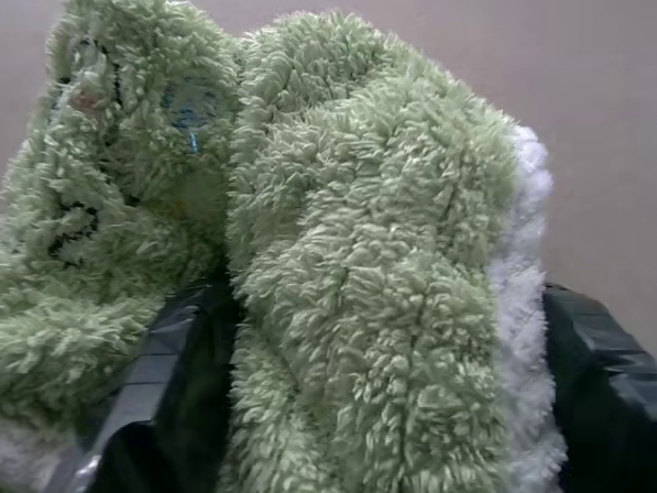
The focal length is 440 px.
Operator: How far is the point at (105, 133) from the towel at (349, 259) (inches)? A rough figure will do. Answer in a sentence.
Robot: Between the point at (105, 133) and the towel at (349, 259), the distance is 2 in.
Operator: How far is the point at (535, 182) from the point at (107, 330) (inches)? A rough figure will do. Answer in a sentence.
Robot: Between the point at (535, 182) and the point at (107, 330), the distance is 3 in.
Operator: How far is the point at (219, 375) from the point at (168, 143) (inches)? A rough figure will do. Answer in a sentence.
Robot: Between the point at (219, 375) and the point at (168, 143), the distance is 2 in.
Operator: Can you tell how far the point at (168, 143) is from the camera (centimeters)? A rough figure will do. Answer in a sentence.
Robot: The camera is separated from the point at (168, 143) by 8 cm.
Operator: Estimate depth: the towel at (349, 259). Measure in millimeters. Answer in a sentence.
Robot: The towel at (349, 259) has a depth from the camera of 67 mm.
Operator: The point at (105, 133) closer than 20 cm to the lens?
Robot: yes
